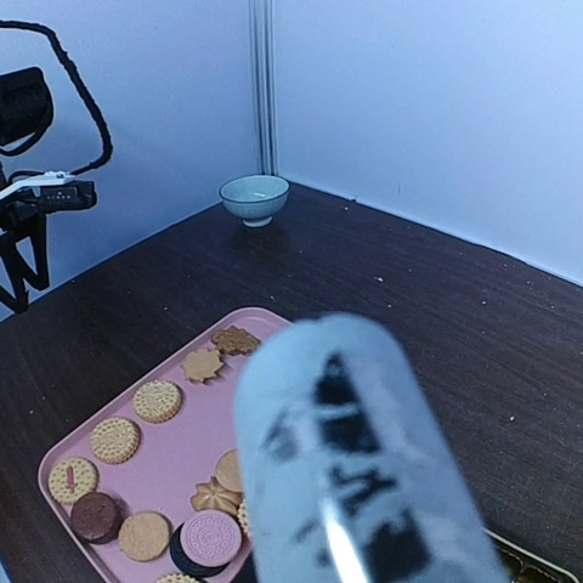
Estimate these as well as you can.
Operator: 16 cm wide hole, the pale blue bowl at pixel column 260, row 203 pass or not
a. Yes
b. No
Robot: a
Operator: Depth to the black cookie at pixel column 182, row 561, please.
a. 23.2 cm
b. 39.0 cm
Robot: a
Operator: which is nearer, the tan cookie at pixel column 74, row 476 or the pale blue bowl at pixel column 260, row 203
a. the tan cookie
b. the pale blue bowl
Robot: a
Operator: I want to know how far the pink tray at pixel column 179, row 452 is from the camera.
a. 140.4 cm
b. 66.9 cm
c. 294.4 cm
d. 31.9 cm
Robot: d
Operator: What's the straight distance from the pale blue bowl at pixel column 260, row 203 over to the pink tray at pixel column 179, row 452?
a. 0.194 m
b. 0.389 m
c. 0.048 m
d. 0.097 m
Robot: b
